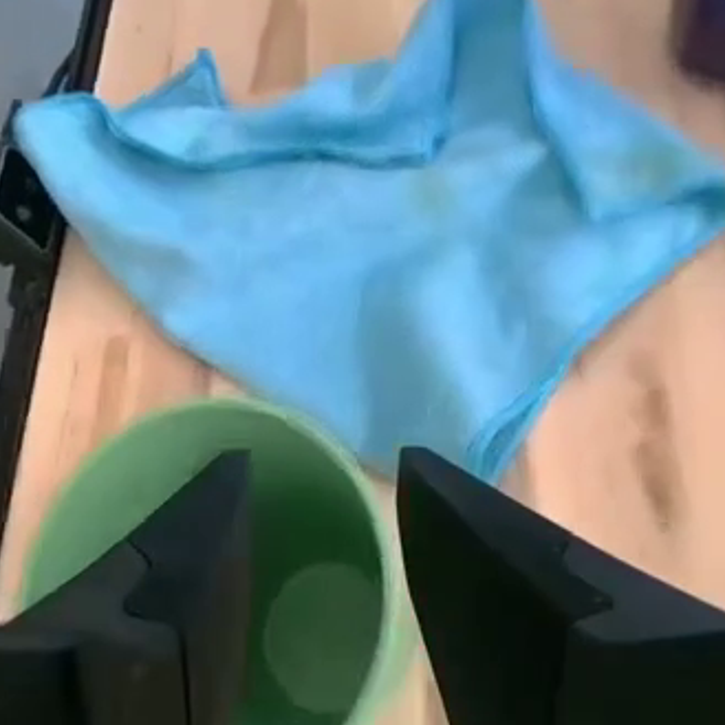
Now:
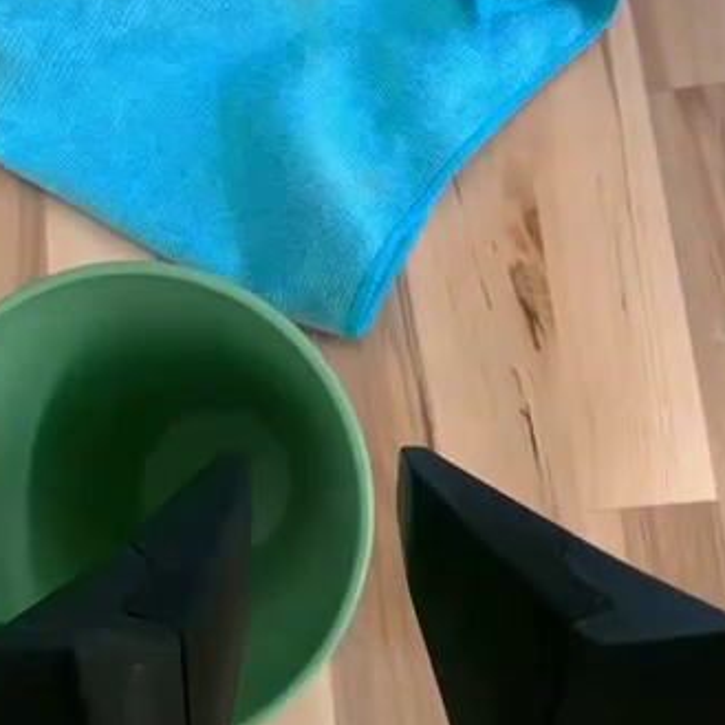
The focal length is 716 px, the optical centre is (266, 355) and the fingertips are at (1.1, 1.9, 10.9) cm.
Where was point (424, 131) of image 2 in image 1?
[543, 318]
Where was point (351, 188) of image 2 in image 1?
[468, 366]
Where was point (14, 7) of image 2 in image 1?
[203, 225]
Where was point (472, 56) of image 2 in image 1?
[591, 253]
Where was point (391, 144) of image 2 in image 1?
[511, 329]
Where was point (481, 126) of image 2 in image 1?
[596, 313]
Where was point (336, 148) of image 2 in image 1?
[456, 332]
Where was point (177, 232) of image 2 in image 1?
[315, 402]
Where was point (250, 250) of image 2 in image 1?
[374, 418]
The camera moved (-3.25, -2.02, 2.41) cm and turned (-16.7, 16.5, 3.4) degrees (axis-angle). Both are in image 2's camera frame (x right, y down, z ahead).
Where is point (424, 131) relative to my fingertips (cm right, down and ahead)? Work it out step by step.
In image 1: (543, 318)
Lens distortion: small
Corrected for the turn = (543, 318) rotated by (16.7, -16.5, -3.4) degrees = (324, 97)
Parallax in x = 324 - 424 = -100 px
Pixels from centre = 324 - 266 = 58 px
Depth = (focal length * move right - pixels from centre * move ahead) / parallax = (716 * (-3.25) - 58 * 2.41) / (-100) = (-2327 - 139.78) / (-100) = -2466.78 / (-100) = 24.7 cm
Right of the camera = (x - centre x) * depth / focal length = (424 - 266) * 24.7 / 716 = 5.5 cm
Down from the camera = (y - centre y) * depth / focal length = (131 - 355) * 24.7 / 716 = -7.7 cm
Offset = (right, down, depth) - fingertips = (5.5, -7.7, 24.7) - (1.1, 1.9, 10.9) = (4.4, -9.6, 13.8) cm
If I closed now, would that point be between the fingertips? no
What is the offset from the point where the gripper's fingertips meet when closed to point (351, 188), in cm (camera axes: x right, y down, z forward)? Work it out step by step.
In image 1: (468, 366)
Lens distortion: small
Corrected for the turn = (468, 366) rotated by (16.7, -16.5, -3.4) degrees = (253, 148)
Parallax in x = 253 - 351 = -98 px
Pixels from centre = 253 - 266 = -13 px
Depth = (focal length * move right - pixels from centre * move ahead) / parallax = (716 * (-3.25) - (-13) * 2.41) / (-98) = (-2327 - (-31.33)) / (-98) = -2295.67 / (-98) = 23.4 cm
Right of the camera = (x - centre x) * depth / focal length = (351 - 266) * 23.4 / 716 = 2.8 cm
Down from the camera = (y - centre y) * depth / focal length = (188 - 355) * 23.4 / 716 = -5.5 cm
Offset = (right, down, depth) - fingertips = (2.8, -5.5, 23.4) - (1.1, 1.9, 10.9) = (1.7, -7.4, 12.5) cm
If I closed now, would that point be between the fingertips? no
